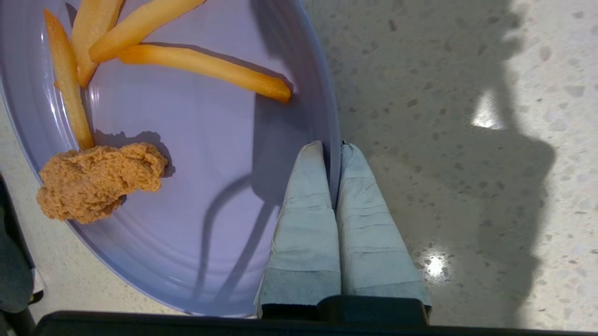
Input: From this vantage point, how far off is the spot at pixel (503,220), in centimeters?
Output: 12
Input: How long would a straight line from the spot at pixel (503,220) to the spot at pixel (171,275) be, in centimeters?
Output: 18
Input: I'm trying to figure out if the spot at pixel (456,298) or the spot at pixel (60,302) is closer to the camera. Which?
Output: spot at pixel (456,298)
Input: How far back from the lens is the spot at pixel (171,275), in centimeters?
Output: 19
Input: Work out whether the spot at pixel (123,307) or the spot at pixel (559,311) is the more distant one.
Output: spot at pixel (123,307)
Input: Need depth of the spot at pixel (15,152) from the camera. Give it in centimeters.
Output: 20
Input: How far is the spot at pixel (123,307) away from the spot at pixel (15,152), in centimeters?
Output: 13
